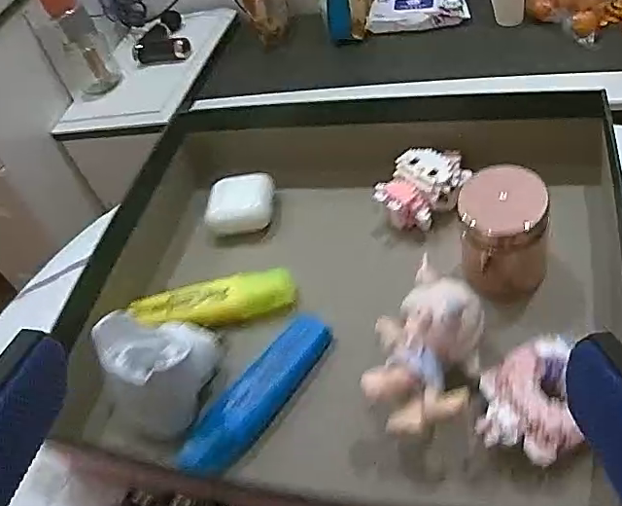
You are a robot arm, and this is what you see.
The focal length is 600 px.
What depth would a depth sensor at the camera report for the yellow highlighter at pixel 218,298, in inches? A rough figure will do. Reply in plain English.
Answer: 13in or so.
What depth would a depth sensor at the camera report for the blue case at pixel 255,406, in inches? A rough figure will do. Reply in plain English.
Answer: 11in or so.
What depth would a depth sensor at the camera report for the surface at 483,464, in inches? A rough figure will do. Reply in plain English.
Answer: 10in or so.
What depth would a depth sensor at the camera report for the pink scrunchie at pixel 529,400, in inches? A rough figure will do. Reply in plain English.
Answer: 9in or so.
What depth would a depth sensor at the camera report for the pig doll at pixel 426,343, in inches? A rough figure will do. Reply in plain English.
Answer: 10in or so.
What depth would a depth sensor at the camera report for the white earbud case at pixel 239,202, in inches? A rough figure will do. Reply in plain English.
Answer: 15in or so.
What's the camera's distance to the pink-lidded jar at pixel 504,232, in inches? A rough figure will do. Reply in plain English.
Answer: Roughly 10in from the viewpoint.
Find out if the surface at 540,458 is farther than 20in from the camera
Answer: no
